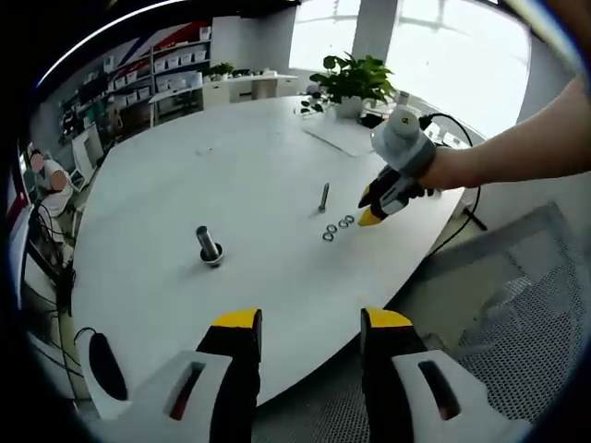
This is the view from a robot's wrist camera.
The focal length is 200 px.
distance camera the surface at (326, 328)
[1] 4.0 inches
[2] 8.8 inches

2

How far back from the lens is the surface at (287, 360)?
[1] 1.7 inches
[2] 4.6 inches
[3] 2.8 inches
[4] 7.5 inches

4

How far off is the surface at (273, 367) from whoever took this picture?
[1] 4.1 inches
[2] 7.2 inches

2

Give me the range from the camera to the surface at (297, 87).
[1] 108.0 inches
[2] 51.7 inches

1

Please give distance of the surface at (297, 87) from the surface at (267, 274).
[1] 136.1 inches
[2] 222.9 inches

1

